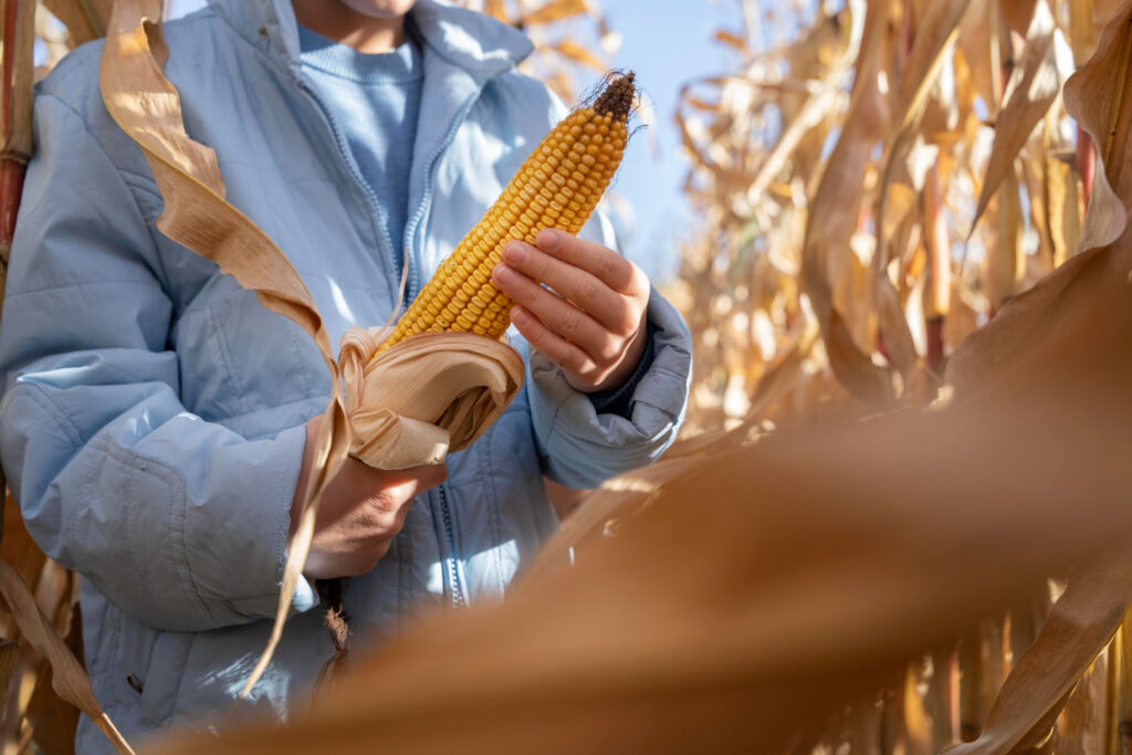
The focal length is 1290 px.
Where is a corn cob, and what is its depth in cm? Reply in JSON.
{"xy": [525, 216], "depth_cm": 59.3}
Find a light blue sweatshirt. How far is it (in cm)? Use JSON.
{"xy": [374, 114], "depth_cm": 75.0}
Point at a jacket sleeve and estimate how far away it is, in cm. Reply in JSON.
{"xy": [611, 433], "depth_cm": 63.9}
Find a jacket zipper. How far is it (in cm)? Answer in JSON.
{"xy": [412, 283], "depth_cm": 70.0}
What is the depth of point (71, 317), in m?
0.635
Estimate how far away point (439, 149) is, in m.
0.716
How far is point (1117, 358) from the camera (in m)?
0.363
